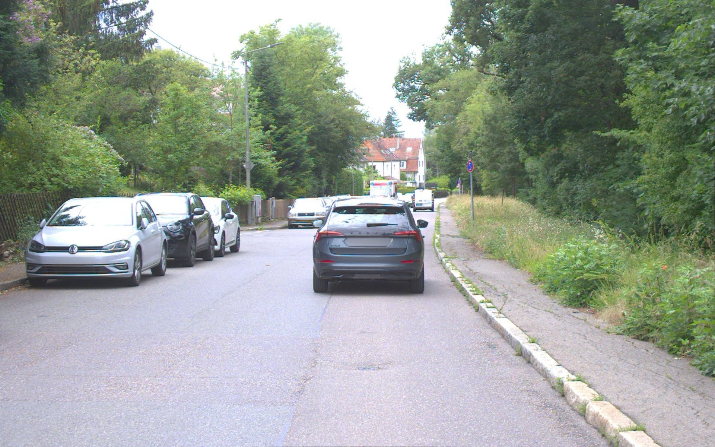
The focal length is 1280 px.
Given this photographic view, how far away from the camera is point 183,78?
59.0m

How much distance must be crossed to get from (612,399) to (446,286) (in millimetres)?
12365

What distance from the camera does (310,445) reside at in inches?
303

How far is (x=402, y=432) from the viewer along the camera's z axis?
8.16 meters

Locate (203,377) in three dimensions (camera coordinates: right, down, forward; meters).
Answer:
(-1.25, 1.29, 10.51)

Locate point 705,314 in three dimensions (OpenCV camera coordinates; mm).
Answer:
(3153, 853, 11472)

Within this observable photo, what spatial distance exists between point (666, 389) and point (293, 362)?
350cm

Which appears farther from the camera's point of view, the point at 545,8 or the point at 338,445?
the point at 545,8

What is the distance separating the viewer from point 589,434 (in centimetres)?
825

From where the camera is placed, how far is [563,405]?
30.7ft

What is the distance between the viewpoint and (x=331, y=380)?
34.0 feet

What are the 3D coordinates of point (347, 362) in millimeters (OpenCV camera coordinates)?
(-72, 1279, 11475)

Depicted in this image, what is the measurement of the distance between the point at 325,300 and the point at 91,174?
1238cm

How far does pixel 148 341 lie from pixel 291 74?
62415mm

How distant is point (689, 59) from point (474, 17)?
109 ft

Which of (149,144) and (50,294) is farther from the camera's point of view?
(149,144)

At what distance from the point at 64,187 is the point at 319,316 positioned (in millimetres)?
14623

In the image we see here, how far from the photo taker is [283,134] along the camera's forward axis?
2856 inches

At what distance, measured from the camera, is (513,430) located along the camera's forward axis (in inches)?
326

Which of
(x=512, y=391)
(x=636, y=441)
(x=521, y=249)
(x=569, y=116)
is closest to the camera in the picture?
(x=636, y=441)

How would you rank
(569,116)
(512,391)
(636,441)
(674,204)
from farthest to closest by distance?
1. (569,116)
2. (674,204)
3. (512,391)
4. (636,441)

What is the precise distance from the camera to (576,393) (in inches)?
373

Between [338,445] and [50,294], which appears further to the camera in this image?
[50,294]
